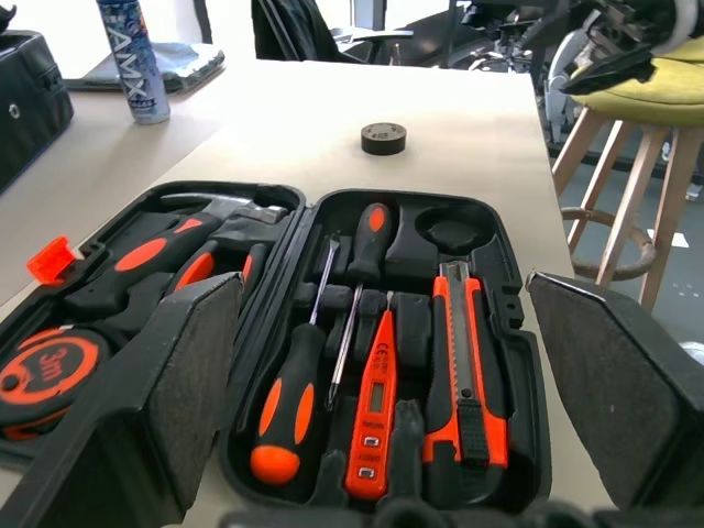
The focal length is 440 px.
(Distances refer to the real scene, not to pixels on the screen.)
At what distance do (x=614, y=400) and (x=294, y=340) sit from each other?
0.184 meters

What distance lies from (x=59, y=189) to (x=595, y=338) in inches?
19.64

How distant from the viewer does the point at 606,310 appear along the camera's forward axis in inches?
2.96

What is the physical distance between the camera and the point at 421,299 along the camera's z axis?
0.258m

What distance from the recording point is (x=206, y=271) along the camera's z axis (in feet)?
0.943

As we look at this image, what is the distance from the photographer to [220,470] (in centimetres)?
18.3

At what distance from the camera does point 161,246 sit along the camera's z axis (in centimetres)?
29.6

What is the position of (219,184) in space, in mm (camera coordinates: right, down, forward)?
(-109, -69, 367)

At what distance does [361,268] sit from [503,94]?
48.0 cm

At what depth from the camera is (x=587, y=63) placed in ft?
1.262

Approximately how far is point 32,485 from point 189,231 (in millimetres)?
276

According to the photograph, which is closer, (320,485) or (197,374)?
(197,374)

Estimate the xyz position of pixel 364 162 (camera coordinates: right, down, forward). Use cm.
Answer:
(1.7, -11.0, 45.8)

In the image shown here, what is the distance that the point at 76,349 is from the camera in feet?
0.748

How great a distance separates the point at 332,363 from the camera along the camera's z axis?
0.769 ft

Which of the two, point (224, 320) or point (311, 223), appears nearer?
point (224, 320)

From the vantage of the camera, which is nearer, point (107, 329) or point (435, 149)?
point (107, 329)
